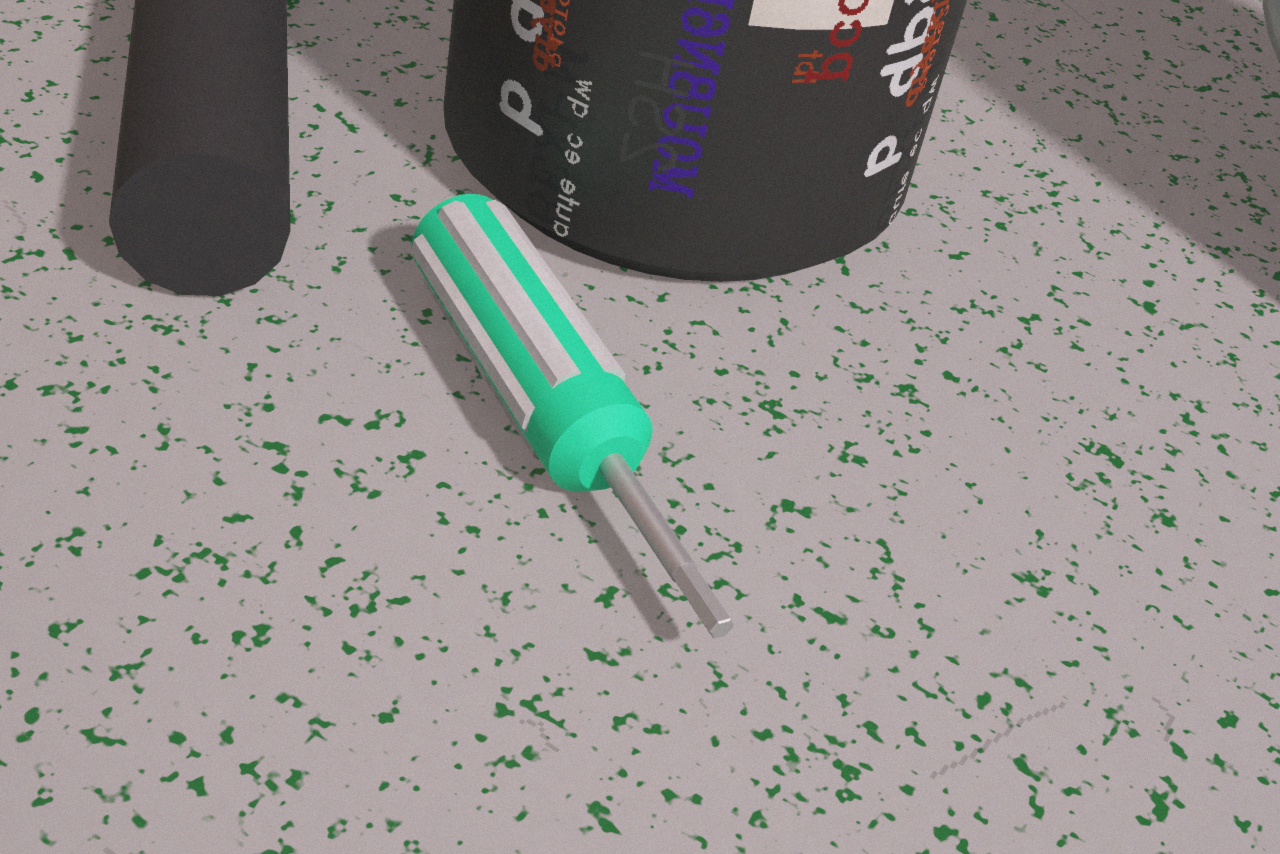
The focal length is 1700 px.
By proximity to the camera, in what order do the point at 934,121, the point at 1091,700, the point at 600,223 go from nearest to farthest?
1. the point at 1091,700
2. the point at 600,223
3. the point at 934,121

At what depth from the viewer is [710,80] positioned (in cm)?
24.4

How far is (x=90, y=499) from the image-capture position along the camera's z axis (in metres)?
0.22

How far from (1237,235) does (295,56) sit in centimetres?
17.5

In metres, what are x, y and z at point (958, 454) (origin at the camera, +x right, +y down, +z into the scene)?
(0.047, 0.004, 0.252)

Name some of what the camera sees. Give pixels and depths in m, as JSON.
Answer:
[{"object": "screwdriver", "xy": [548, 369], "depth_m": 0.227}]

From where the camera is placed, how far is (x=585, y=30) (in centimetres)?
24.5

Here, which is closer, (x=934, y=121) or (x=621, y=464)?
(x=621, y=464)

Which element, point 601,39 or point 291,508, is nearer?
point 291,508

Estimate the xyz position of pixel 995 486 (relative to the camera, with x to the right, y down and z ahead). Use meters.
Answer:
(0.052, 0.009, 0.248)

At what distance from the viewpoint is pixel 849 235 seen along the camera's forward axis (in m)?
0.27

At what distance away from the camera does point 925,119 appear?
274 mm

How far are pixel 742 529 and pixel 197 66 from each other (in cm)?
10.5

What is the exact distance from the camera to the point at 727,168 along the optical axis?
25.4 centimetres

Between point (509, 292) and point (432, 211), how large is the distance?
0.078 feet

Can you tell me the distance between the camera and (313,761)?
7.56 inches

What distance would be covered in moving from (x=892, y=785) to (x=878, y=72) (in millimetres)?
107

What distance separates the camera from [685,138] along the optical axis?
0.821ft
